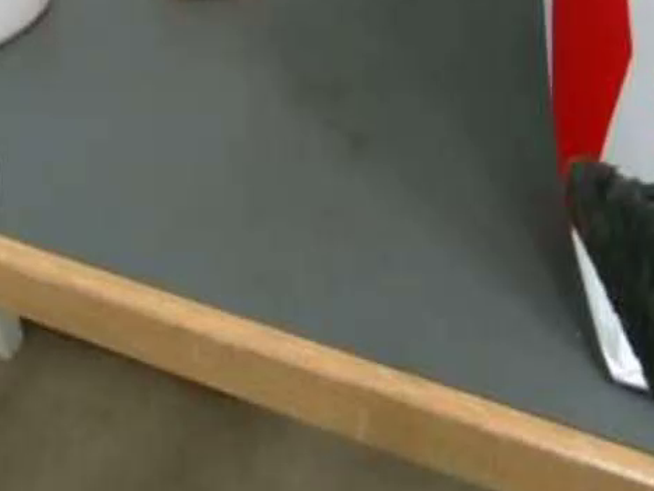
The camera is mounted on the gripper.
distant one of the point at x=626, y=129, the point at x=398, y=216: The point at x=398, y=216
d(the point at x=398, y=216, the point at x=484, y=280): 4.5 cm
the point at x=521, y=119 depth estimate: 38.7 cm
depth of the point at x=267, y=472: 117.5 cm
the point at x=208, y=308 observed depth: 27.9 cm
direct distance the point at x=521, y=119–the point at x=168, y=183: 19.3 cm
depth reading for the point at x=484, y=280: 30.3 cm
